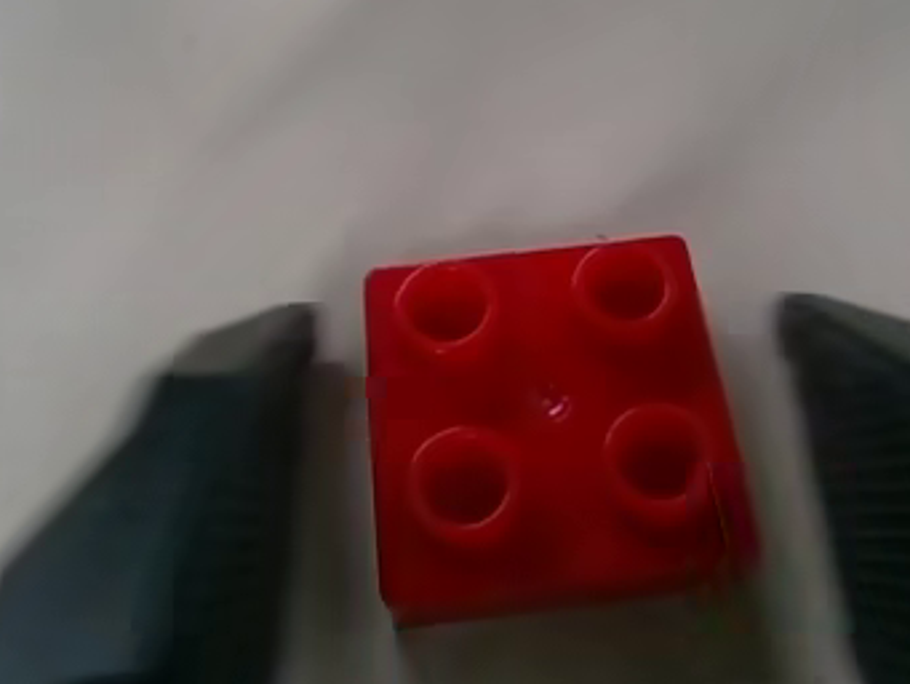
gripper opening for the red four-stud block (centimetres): 3
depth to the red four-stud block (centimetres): 10
